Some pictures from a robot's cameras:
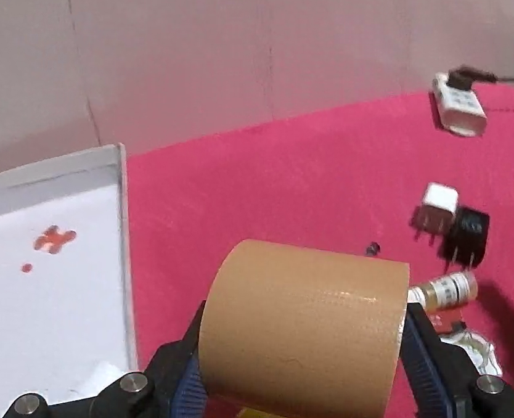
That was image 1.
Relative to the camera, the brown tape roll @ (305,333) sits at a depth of 3.2 inches.
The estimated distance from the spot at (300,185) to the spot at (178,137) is 6.1 inches.
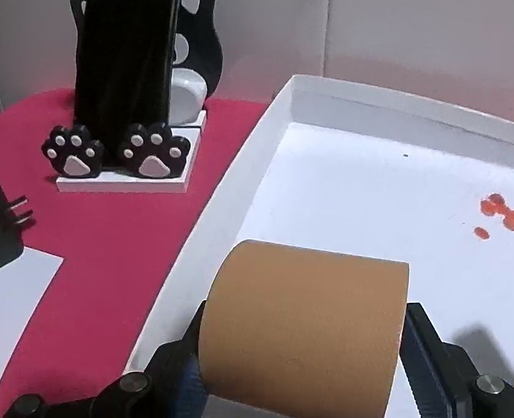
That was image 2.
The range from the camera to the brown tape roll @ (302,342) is 3.2 inches.
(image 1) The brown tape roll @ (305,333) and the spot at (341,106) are 16.4 inches apart.
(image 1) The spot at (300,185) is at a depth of 13.1 inches.
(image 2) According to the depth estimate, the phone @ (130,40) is 9.2 inches from the camera.
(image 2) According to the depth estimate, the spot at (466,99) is 11.2 inches from the camera.
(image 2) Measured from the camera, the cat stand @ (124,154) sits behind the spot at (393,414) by 3.6 inches.
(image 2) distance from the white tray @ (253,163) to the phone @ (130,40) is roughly 4.9 inches
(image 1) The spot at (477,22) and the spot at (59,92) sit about 22.1 inches from each other.
